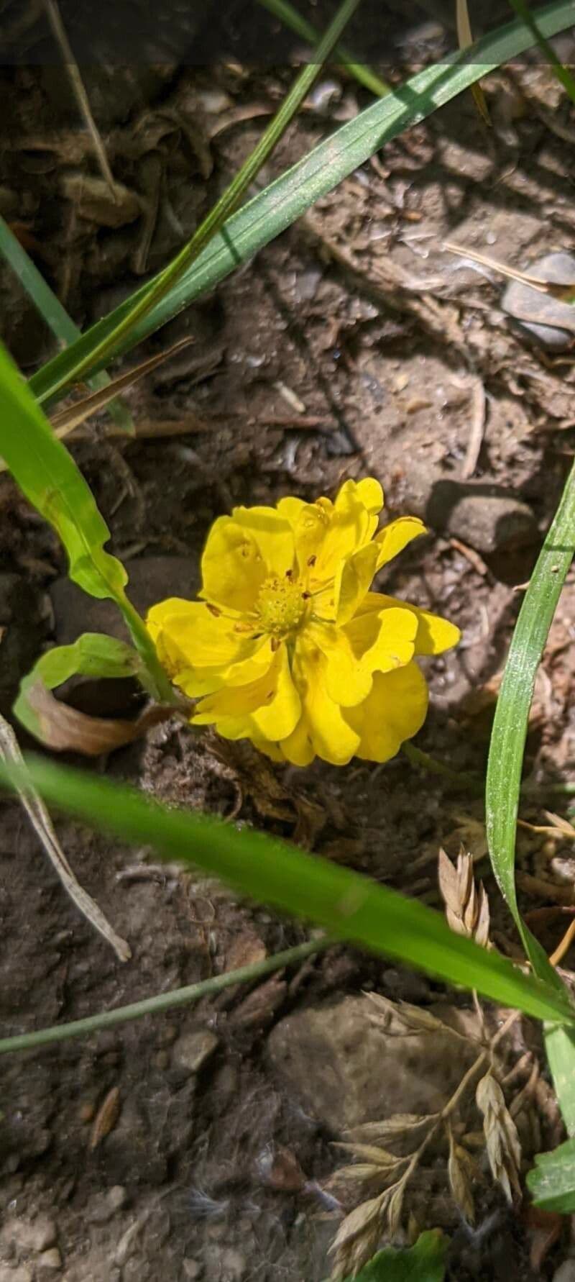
1. Checking: how far is the twig located at (475, 429) from my camera right now?
Approx. 13.5 centimeters
2. Checking: how far is the yellow petal located at (322, 708) from my camera right now?
Approx. 10.2 centimeters
3. Checking: how far is the gray stone located at (363, 1064) from my camera right now?
Approx. 11.4 centimeters
4. Checking: how far is the yellow flower from my camera right now?
Approx. 10.8 centimeters
5. Checking: how far is the dry brown leaf located at (88, 727) from my camera right now?
Approx. 11.5 centimeters
